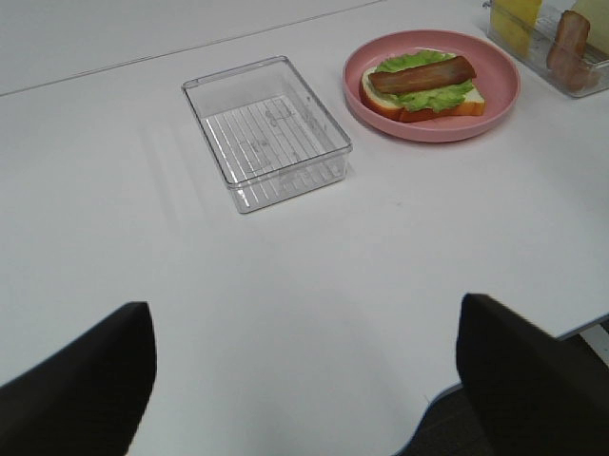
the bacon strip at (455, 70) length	12.3 cm
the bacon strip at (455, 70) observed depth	56.4 cm
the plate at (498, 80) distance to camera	58.3 cm
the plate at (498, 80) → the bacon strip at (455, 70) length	6.2 cm
